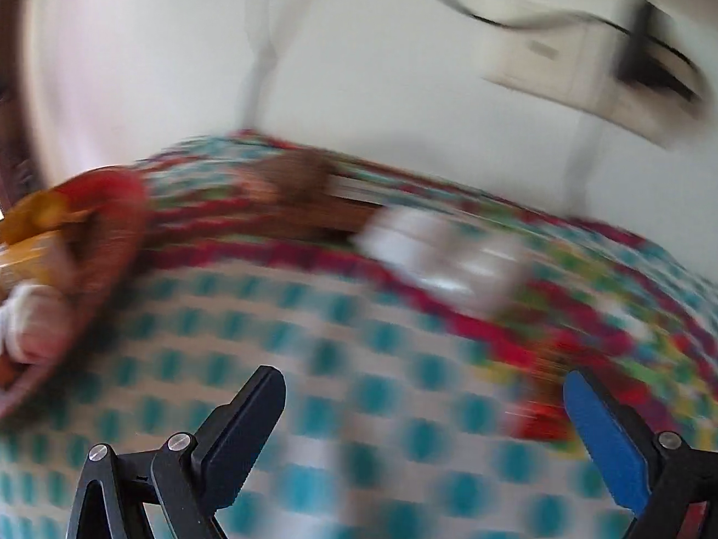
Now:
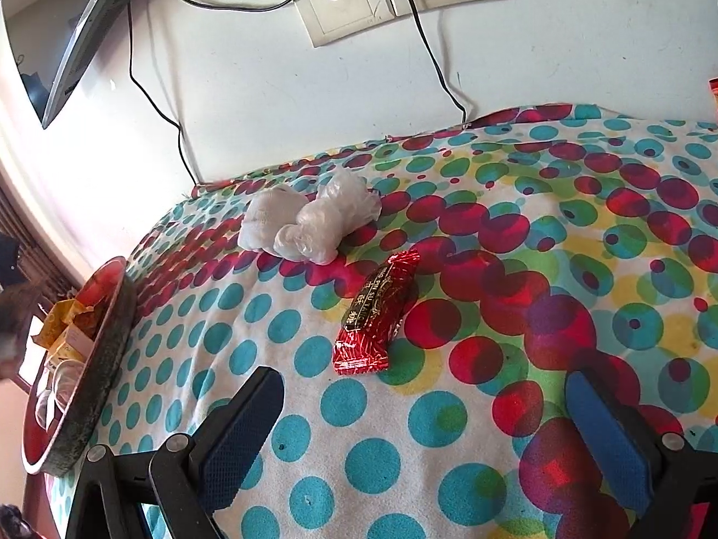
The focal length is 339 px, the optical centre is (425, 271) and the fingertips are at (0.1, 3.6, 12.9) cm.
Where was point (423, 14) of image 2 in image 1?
[605, 121]
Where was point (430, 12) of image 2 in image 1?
[608, 122]
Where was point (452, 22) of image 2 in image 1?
[617, 139]
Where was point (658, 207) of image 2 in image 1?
[699, 351]
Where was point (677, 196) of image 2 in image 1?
[709, 346]
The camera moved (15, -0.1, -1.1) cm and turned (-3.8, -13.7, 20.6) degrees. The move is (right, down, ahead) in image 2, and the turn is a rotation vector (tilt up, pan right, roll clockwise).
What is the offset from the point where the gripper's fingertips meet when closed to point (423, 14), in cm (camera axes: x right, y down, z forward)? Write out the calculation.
Same point in image 1: (605, 121)
Lens distortion: too large to triangulate
Depth ≈ 21.7 cm
Right of the camera ≈ -0.1 cm
Down from the camera ≈ -21.0 cm
Offset = (right, down, depth) − fingertips = (-0.1, -21.0, 21.7) − (0.1, 3.6, 12.9) = (-0.2, -24.6, 8.8) cm
Between the fingers? no
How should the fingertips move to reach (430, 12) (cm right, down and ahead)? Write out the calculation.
Same point in image 1: (608, 122)
Lens distortion: too large to triangulate
Depth ≈ 21.5 cm
Right of the camera ≈ 0.4 cm
Down from the camera ≈ -21.0 cm
Offset = (right, down, depth) − fingertips = (0.4, -21.0, 21.5) − (0.1, 3.6, 12.9) = (0.3, -24.6, 8.6) cm
Between the fingers? no
